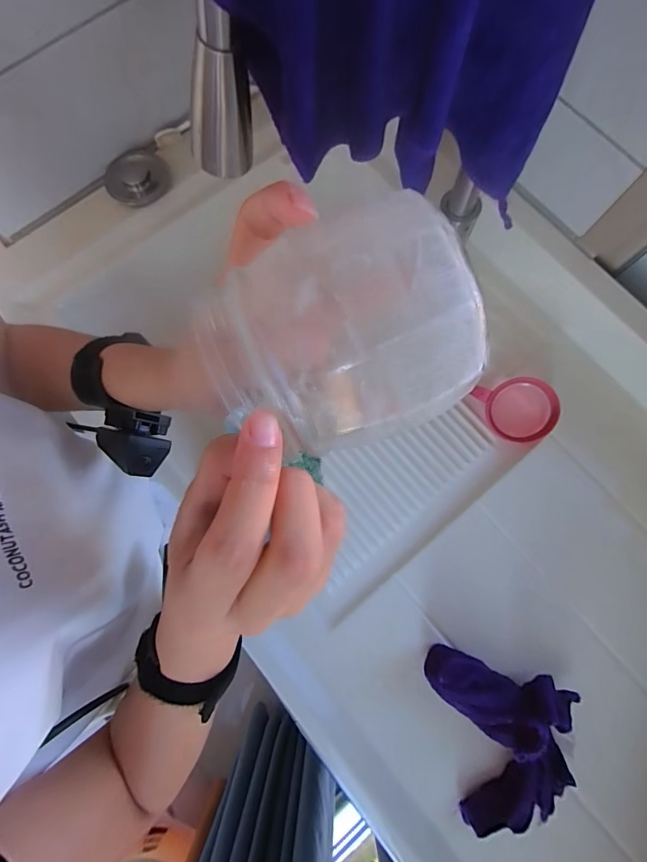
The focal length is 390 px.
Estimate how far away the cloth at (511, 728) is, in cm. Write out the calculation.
Opposite edges: (478, 659), (478, 838)
True span: about 17.6 cm
Span in pixels = 838 - 659 = 179 px
Distance from the camera = focal length * true span / span in pixels = 390 * 17.6 / 179 = 38.3 cm
